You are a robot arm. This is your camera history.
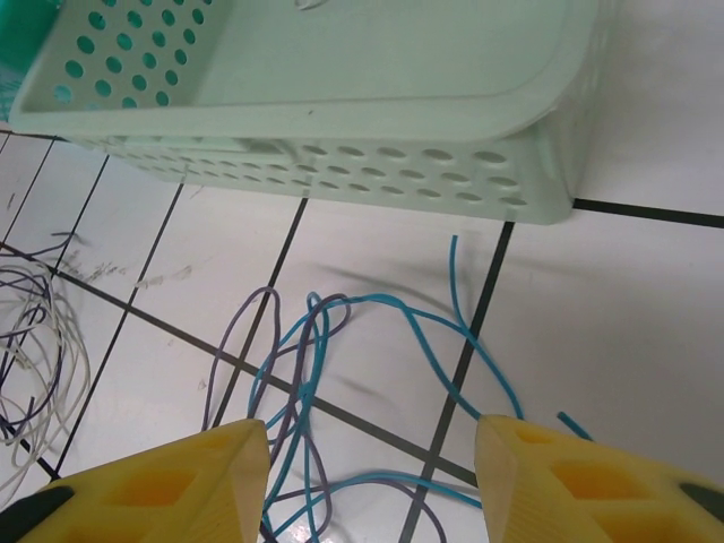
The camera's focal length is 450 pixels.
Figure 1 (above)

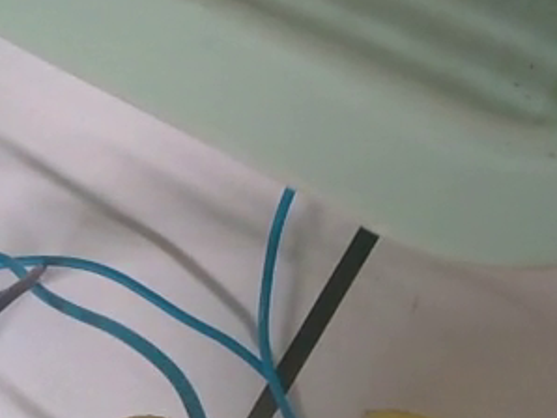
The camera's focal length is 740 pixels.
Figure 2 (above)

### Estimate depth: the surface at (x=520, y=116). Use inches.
The distance between the camera and the surface at (x=520, y=116) comes out to 5.1 in.

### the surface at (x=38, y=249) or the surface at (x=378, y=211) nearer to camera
Between the surface at (x=38, y=249) and the surface at (x=378, y=211), the lens is nearest to the surface at (x=378, y=211).

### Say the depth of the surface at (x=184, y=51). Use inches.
The estimated depth of the surface at (x=184, y=51) from the camera is 2.3 in.

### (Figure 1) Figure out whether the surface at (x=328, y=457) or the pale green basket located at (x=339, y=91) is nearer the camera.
Of the two, the pale green basket located at (x=339, y=91) and the surface at (x=328, y=457), the one nearest the camera is the surface at (x=328, y=457).

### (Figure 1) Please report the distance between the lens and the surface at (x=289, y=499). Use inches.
Seen from the camera, the surface at (x=289, y=499) lies at a depth of 6.9 in.

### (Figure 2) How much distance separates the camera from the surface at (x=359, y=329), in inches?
The image puts the surface at (x=359, y=329) at a depth of 5.2 in.

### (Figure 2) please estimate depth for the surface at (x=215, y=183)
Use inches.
In camera coordinates, the surface at (x=215, y=183) has a depth of 5.6 in.

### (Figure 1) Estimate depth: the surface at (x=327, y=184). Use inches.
Measured from the camera, the surface at (x=327, y=184) is 7.2 in away.

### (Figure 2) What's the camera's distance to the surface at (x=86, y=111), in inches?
The surface at (x=86, y=111) sits 5.9 in from the camera.

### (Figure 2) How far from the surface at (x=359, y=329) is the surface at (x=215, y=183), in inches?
The surface at (x=215, y=183) and the surface at (x=359, y=329) are 1.5 in apart.

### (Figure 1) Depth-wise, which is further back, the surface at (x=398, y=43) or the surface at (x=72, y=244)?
Depth comparison of the surface at (x=398, y=43) and the surface at (x=72, y=244): the farther is the surface at (x=72, y=244).

